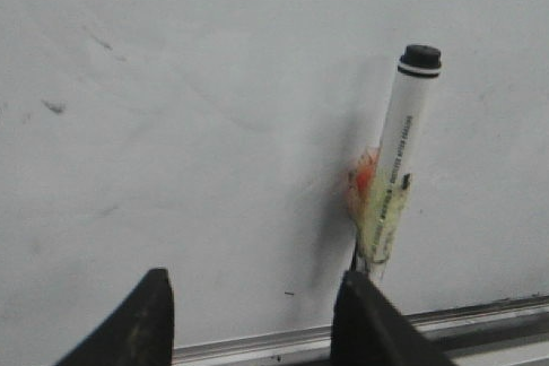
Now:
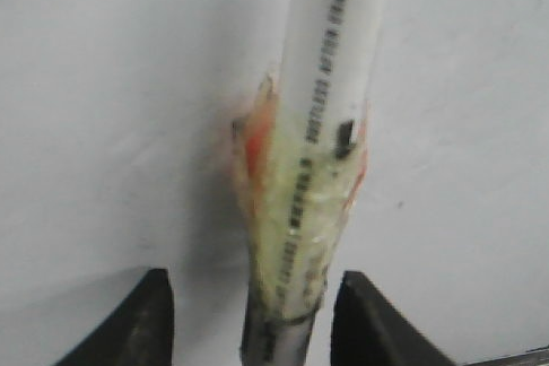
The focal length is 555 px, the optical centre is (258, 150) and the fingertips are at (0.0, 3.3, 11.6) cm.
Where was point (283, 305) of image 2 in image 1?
[374, 254]
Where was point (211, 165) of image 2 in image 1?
[336, 192]
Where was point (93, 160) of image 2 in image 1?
[288, 192]
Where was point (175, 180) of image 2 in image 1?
[319, 199]
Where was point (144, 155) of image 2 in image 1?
[308, 188]
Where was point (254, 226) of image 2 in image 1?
[361, 219]
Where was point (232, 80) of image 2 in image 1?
[349, 154]
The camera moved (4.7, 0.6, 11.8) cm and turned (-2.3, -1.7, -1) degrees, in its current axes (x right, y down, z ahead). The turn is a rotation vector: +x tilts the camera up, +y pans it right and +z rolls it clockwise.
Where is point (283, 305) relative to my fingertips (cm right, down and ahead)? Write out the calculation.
In image 1: (374, 254)
Lens distortion: small
Corrected for the turn = (374, 254) rotated by (2.3, 1.7, 1) degrees = (389, 234)
Parallax in x = 389 - 283 = 106 px
Pixels from centre = 389 - 258 = 131 px
Depth = (focal length × move right - pixels from centre × move ahead) / parallax = (555 × 4.7 - 131 × 11.8) / 106 = (2608.5 - 1545.8) / 106 = 1062.7 / 106 = 10.0 cm
Right of the camera = (x - centre x) × depth / focal length = (283 - 258) × 10.0 / 555 = 0.5 cm
Down from the camera = (y - centre y) × depth / focal length = (305 - 150) × 10.0 / 555 = 2.8 cm
From the fingertips = (right, down, depth) - fingertips = (0.5, 2.8, 10.0) - (0.0, 3.3, 11.6) = (0.5, -0.5, -1.6) cm
If I closed now, would that point be between the fingertips? maybe
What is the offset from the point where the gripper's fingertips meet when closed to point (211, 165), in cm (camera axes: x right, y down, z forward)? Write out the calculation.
In image 1: (336, 192)
Lens distortion: small
Corrected for the turn = (336, 192) rotated by (2.3, 1.7, 1) degrees = (352, 171)
Parallax in x = 352 - 211 = 141 px
Pixels from centre = 352 - 258 = 94 px
Depth = (focal length × move right - pixels from centre × move ahead) / parallax = (555 × 4.7 - 94 × 11.8) / 141 = (2608.5 - 1109.2) / 141 = 1499.3 / 141 = 10.6 cm
Right of the camera = (x - centre x) × depth / focal length = (211 - 258) × 10.6 / 555 = -0.9 cm
Down from the camera = (y - centre y) × depth / focal length = (165 - 150) × 10.6 / 555 = 0.3 cm
From the fingertips = (right, down, depth) - fingertips = (-0.9, 0.3, 10.6) - (0.0, 3.3, 11.6) = (-0.9, -3.0, -1.0) cm
If I closed now, would that point be between the fingertips? no
